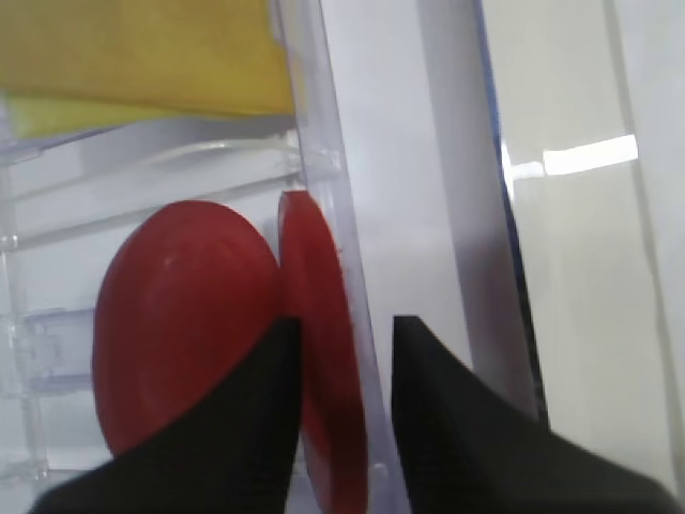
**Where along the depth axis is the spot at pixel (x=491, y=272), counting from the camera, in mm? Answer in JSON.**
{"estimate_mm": 164}

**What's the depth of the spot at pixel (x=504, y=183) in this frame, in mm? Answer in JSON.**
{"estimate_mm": 162}

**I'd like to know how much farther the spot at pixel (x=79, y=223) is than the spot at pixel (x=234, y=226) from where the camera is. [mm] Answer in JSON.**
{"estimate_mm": 73}

